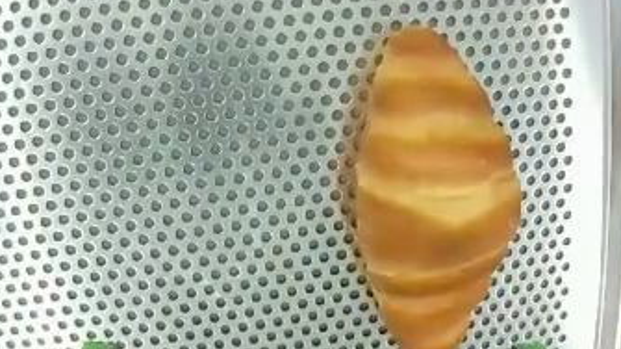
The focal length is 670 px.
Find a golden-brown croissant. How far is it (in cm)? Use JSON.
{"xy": [436, 190], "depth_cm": 24.6}
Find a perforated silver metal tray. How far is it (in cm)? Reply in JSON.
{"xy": [91, 175], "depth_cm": 27.0}
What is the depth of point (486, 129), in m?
0.254
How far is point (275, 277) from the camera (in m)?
0.295
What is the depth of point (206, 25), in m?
0.263
